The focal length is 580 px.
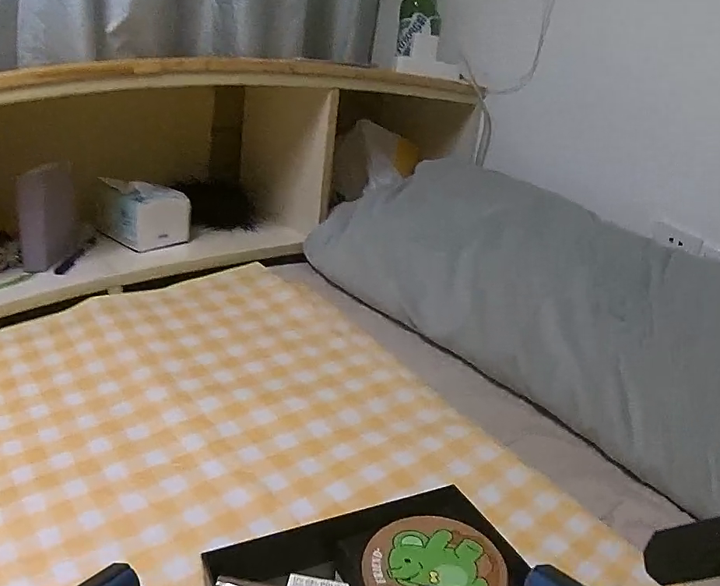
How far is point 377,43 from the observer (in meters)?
1.229

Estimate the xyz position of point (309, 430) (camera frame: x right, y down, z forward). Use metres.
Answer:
(-0.048, 0.131, 0.543)

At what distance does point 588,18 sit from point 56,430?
980 mm

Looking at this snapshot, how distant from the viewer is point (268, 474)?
479mm

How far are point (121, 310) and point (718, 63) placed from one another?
0.916m

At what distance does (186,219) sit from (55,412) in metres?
0.405

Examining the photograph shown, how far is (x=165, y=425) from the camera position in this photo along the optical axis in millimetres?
512

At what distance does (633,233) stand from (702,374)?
0.967 ft

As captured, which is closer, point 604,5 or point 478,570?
point 478,570

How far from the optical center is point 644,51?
2.638ft

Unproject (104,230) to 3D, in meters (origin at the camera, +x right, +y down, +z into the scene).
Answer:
(-0.397, -0.115, 0.857)

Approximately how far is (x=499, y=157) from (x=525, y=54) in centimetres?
20.9

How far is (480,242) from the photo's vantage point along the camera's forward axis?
75.9 cm

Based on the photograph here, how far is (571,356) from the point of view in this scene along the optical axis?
61.2 cm

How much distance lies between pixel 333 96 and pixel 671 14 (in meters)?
0.557

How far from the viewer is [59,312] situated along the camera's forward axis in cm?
65.2

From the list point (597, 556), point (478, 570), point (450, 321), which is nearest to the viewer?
point (478, 570)

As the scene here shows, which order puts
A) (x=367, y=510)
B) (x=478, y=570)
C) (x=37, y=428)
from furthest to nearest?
(x=37, y=428), (x=367, y=510), (x=478, y=570)

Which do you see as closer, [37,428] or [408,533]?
[408,533]

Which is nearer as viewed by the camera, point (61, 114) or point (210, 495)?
point (210, 495)

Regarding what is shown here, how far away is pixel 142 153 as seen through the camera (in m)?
0.927

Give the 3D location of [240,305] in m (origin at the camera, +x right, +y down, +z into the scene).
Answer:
(-0.151, 0.014, 0.735)

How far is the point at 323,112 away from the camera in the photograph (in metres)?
0.861
